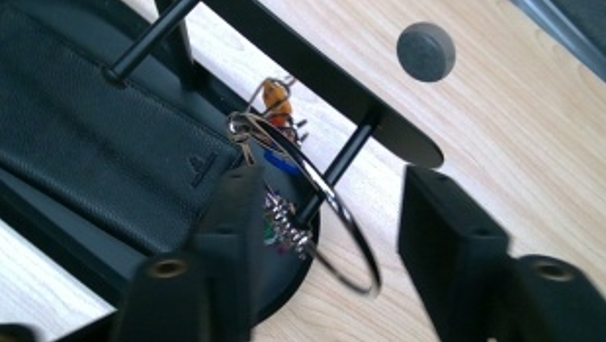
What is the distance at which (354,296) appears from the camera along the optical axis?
1.028 ft

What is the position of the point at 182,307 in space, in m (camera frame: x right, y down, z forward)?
(-0.018, 0.020, 0.062)

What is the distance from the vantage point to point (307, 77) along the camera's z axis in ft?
0.42

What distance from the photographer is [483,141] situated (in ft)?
1.13

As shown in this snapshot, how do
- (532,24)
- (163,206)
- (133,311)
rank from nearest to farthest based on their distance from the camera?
1. (133,311)
2. (163,206)
3. (532,24)

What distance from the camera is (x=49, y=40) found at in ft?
0.93

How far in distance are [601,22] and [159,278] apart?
4.705 feet

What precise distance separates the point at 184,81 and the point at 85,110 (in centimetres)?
6.7

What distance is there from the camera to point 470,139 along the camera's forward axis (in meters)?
0.34

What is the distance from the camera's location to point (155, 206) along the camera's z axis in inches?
10.89

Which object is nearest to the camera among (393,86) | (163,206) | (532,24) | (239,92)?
(163,206)

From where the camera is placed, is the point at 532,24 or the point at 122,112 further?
the point at 532,24

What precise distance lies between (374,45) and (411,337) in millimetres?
226

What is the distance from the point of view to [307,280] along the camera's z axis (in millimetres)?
309

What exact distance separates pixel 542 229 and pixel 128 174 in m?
0.32

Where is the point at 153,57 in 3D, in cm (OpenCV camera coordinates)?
(-10.6, -8.0, 30.3)

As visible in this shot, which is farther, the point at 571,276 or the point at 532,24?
the point at 532,24

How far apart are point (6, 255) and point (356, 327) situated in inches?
9.74

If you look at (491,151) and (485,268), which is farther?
(491,151)

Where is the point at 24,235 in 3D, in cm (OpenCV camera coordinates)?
(-18.8, 4.4, 28.1)

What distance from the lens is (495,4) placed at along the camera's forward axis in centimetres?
35.9

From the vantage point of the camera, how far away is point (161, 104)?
0.945ft

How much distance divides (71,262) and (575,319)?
30.0 cm
